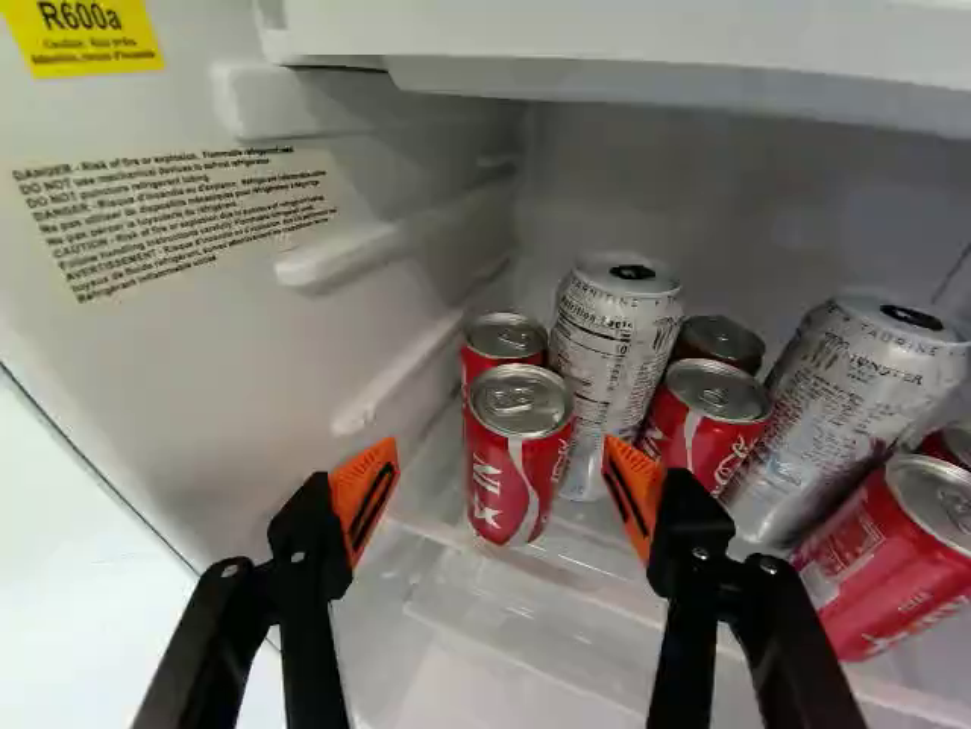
Operator: Does the small red can @ column 515, row 479 measure wider than 110 mm across?
Robot: no
Operator: How long is the small red can @ column 515, row 479 at its longest point? Answer in a sentence.
Robot: It measures roughly 105 mm.
Operator: How much is the distance from the tall white can @ column 615, row 342 to the tilted white can @ column 853, row 401? Tell me briefly.
Robot: approx 108 mm
